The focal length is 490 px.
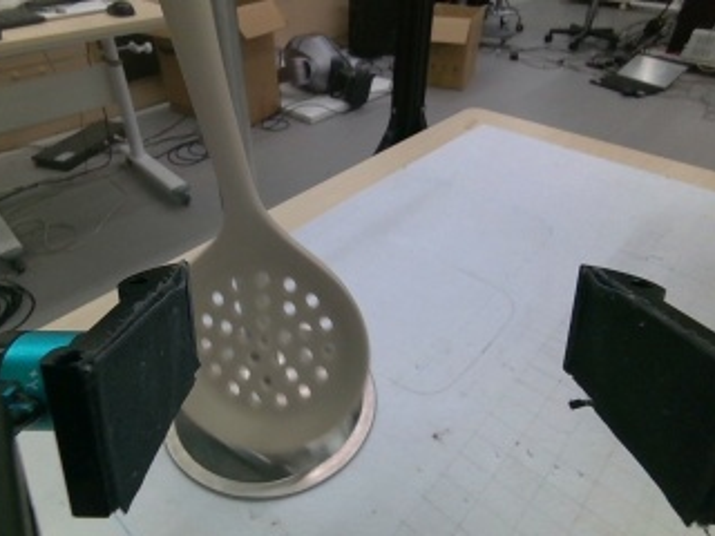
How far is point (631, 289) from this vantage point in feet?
0.288

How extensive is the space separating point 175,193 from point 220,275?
1.596 m

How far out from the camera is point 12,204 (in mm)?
1711

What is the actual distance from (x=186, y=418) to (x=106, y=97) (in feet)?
5.779

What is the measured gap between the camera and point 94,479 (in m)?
0.062

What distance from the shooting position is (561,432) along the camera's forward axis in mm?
325

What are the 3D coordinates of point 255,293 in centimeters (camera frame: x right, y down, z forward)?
(-5.7, 1.4, 26.8)

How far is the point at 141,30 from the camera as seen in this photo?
1.310 m

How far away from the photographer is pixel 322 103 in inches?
94.38

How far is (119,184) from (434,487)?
1886 mm

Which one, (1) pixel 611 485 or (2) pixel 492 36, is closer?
(1) pixel 611 485

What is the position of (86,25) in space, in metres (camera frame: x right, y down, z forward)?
(-0.713, -0.637, 1.229)

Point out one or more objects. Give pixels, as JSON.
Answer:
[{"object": "pale slotted spoon", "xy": [273, 336]}]

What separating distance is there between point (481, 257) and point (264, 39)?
198.8cm

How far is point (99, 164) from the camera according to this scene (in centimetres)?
196.1

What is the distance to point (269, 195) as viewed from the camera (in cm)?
178.8

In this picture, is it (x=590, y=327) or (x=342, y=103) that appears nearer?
(x=590, y=327)

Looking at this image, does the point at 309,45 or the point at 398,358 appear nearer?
the point at 398,358
